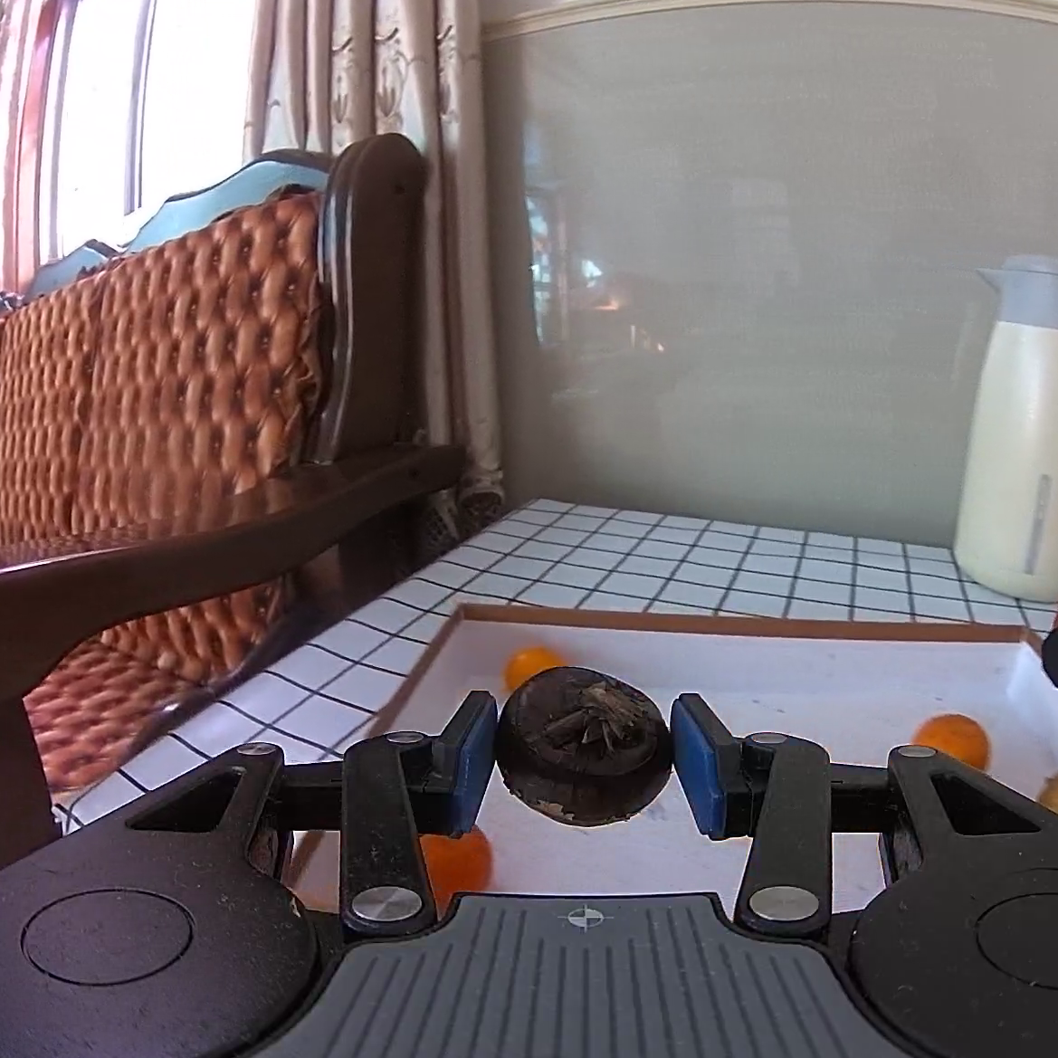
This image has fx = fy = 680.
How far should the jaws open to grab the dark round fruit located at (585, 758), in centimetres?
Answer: 3.7 cm
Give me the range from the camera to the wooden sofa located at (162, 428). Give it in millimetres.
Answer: 664 mm
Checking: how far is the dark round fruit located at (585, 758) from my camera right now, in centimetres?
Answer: 13.0 cm
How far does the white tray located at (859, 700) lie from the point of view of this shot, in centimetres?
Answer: 34.8 cm
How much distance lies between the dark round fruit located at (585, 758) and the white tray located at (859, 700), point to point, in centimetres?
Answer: 26.9 cm
